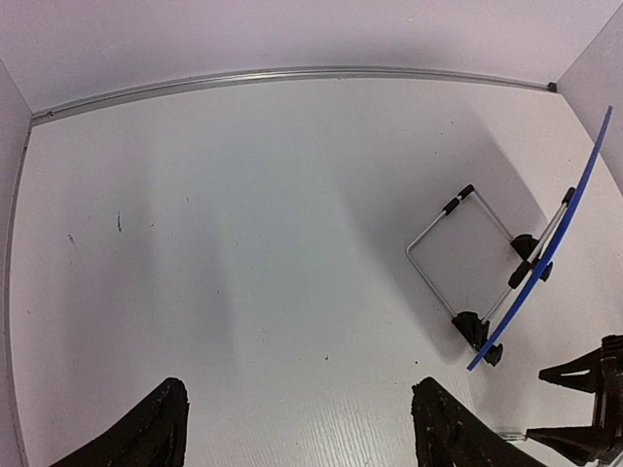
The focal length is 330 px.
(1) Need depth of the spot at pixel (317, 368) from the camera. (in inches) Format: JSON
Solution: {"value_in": 11.8}
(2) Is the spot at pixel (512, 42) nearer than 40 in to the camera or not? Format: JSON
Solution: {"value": true}
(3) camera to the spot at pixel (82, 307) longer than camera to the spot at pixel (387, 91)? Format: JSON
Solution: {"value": false}
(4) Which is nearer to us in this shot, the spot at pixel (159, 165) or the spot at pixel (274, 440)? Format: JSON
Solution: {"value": "spot at pixel (274, 440)"}
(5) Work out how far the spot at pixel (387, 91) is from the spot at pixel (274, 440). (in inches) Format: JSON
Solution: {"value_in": 19.3}
